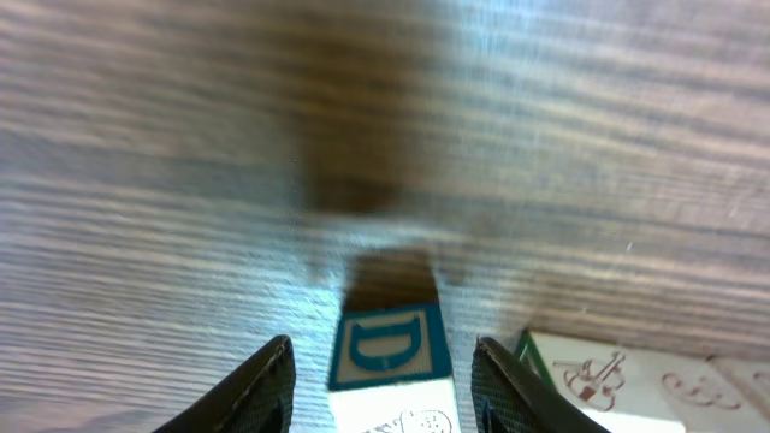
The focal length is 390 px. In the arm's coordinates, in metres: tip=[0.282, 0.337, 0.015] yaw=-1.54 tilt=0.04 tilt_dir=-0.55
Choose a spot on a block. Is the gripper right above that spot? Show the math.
Block: at (391, 384)
Where the gripper would land: (380, 358)
Error right in the picture: about 0.003 m
Error up in the picture: about -0.001 m
Picture right, in the arm's axes = (cos(yaw), sin(yaw)) = (cos(-1.54), sin(-1.54)) = (0.031, -1.000)
Picture up, in the arm's axes = (-sin(yaw), cos(yaw)) = (1.000, 0.031)
Move = error right * picture right + error up * picture up = 0.003 * (0.031, -1.000) + (-0.001) * (1.000, 0.031) = (-0.001, -0.003) m
New position = tip + move = (0.282, 0.337) + (-0.001, -0.003) = (0.281, 0.334) m
Length of the move = sqrt((-0.001)^2 + (-0.003)^2) = 0.003 m
Lined up (within 0.02 m)? 0.003 < 0.02, so yes
